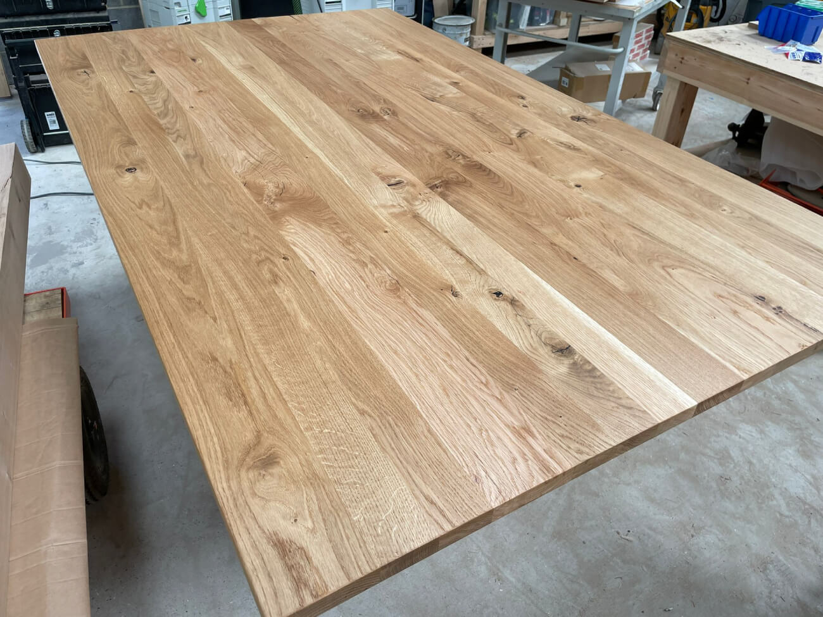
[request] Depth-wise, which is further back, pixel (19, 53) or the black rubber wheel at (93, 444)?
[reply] pixel (19, 53)
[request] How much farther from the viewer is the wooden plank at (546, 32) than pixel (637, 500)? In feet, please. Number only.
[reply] 6.4
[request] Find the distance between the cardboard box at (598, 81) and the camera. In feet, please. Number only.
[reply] 11.3
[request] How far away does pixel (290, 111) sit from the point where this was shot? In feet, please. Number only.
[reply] 6.2
